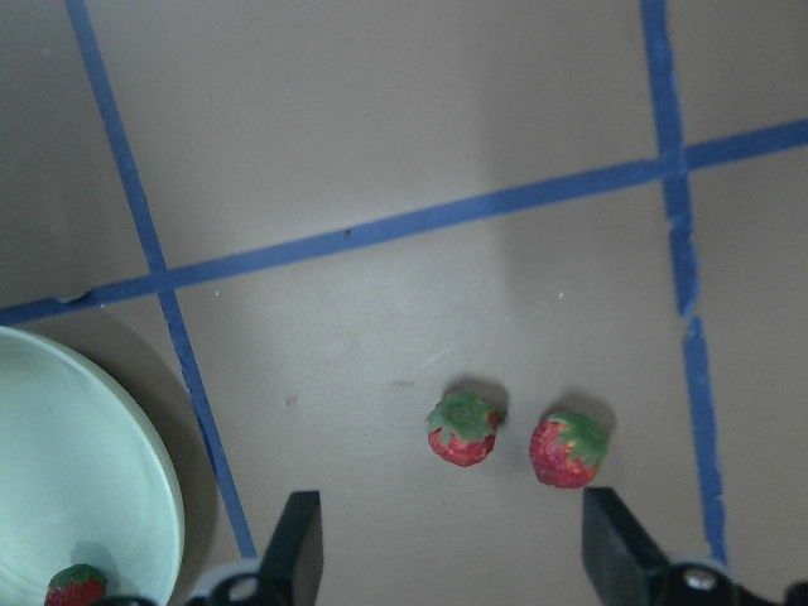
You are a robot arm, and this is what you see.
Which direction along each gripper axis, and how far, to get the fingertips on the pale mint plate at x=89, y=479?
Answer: 0.189 meters left, 0.055 meters down and 0.155 meters forward
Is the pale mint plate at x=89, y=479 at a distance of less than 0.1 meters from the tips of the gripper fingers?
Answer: no
